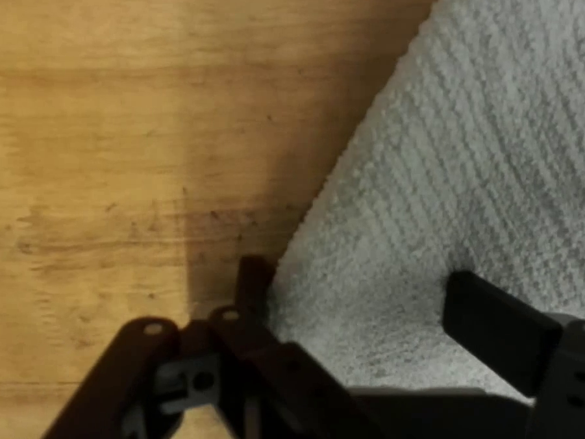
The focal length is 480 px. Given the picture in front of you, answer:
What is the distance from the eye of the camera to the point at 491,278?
0.150 metres

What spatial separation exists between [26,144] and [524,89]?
0.150 m

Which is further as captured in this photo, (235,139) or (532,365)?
(235,139)

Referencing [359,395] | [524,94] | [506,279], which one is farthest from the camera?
[506,279]

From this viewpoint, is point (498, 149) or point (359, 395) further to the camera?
point (498, 149)

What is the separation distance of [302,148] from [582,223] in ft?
0.275

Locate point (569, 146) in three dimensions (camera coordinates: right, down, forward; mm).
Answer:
(76, -20, 135)

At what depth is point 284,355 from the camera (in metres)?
0.098

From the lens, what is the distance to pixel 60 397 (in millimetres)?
187

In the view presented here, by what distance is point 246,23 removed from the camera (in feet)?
0.447

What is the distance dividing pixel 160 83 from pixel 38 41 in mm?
39

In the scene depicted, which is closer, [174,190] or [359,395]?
[359,395]

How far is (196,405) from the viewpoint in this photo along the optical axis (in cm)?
11.7

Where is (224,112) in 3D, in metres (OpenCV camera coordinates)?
(-0.021, -0.033, 0.145)

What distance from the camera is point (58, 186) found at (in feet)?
0.512

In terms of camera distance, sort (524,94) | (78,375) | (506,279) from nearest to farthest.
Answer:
(524,94)
(506,279)
(78,375)

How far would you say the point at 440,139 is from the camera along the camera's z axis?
0.133 meters

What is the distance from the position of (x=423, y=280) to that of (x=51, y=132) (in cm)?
12.7

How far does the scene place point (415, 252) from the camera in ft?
0.474

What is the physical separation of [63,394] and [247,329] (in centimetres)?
11.5

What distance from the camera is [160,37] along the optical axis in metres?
0.138

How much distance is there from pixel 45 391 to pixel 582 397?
0.601ft

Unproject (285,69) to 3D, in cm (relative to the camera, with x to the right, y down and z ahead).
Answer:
(-0.2, -4.4, 14.0)
